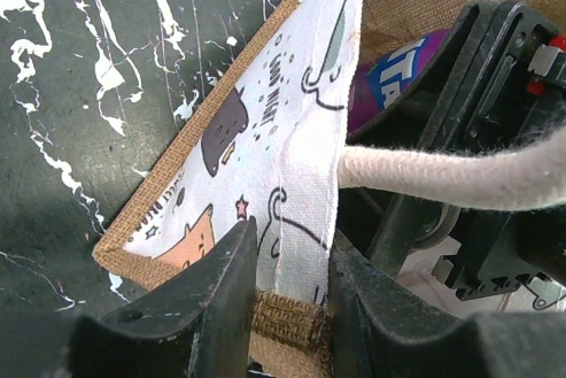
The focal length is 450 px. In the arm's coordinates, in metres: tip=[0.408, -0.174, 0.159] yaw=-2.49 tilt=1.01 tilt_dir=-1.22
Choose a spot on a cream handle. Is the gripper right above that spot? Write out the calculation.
Cream handle: at (532, 157)
Spot straight below the gripper: (288, 234)
Gap right in the picture: about 0.011 m
Gap up in the picture: about 0.018 m
Picture right, in the arm's axes = (cos(yaw), sin(yaw)) = (cos(-2.49), sin(-2.49)) = (-0.795, -0.606)
Picture up, in the arm's axes = (-sin(yaw), cos(yaw)) = (0.606, -0.795)
Move = gap right * picture right + gap up * picture up = 0.011 * (-0.795, -0.606) + 0.018 * (0.606, -0.795) = (0.002, -0.021) m
Target = tip + move = (0.408, -0.174) + (0.002, -0.021) = (0.410, -0.195) m
Distance to move = sqrt(0.002^2 + (-0.021)^2) = 0.021 m
Lined up (within 0.02 m)? 0.021 >= 0.02, so no
